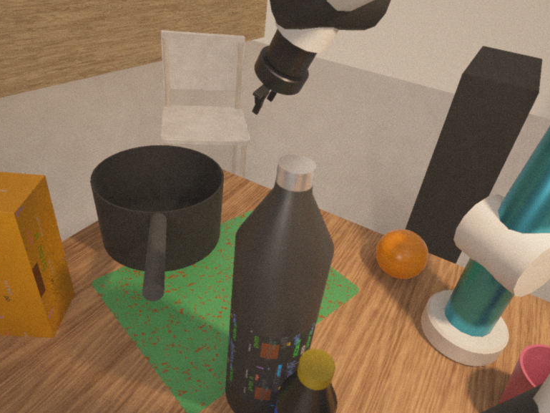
straight-line distance the point at (278, 50) to the bottle @ (275, 290): 34.2 cm
the point at (505, 328) camera distance: 57.4 cm
the box @ (26, 258) depth estimate: 44.8 cm
the pot @ (154, 191) range from camera: 77.3 cm
the point at (345, 192) vs the point at (278, 50) depth delta: 207.7 cm
the bottle @ (275, 290)-the point at (182, 205) closer to camera: the bottle @ (275, 290)
Euclidean the point at (346, 180)–the box @ (26, 258): 243.4 cm
